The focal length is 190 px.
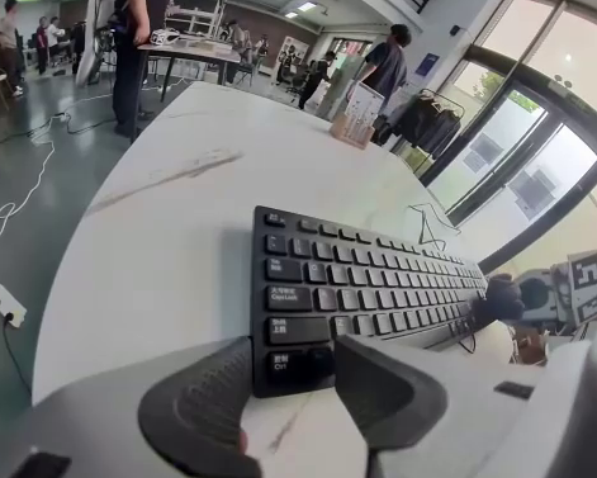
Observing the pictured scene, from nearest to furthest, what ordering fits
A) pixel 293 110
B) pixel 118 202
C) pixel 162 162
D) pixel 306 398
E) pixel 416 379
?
1. pixel 416 379
2. pixel 306 398
3. pixel 118 202
4. pixel 162 162
5. pixel 293 110

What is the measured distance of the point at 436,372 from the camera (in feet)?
0.145

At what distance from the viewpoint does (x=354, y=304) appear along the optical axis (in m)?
0.131

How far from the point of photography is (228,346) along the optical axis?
3.26 inches

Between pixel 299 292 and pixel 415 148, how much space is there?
366.1 cm

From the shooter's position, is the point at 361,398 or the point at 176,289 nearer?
the point at 361,398

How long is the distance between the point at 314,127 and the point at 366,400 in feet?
1.573

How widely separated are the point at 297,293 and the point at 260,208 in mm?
73

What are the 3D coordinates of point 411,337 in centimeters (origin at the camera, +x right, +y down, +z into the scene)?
(8.7, 7.5, 12.4)

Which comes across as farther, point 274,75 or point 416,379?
point 274,75

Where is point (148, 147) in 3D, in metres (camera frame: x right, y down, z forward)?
(-0.163, -0.102, 0.165)

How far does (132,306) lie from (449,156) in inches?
133.94

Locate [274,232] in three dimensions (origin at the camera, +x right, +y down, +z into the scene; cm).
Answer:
(-1.8, -0.5, 14.0)

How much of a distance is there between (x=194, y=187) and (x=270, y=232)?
9.0 cm

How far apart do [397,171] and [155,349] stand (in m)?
0.601

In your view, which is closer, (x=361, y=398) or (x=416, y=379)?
(x=416, y=379)

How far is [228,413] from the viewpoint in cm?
6.3

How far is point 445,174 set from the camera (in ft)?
7.817

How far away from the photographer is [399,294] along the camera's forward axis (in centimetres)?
13.7

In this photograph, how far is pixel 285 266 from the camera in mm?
122

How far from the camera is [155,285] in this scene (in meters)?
0.099

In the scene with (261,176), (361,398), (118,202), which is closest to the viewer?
(361,398)

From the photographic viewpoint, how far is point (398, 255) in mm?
159
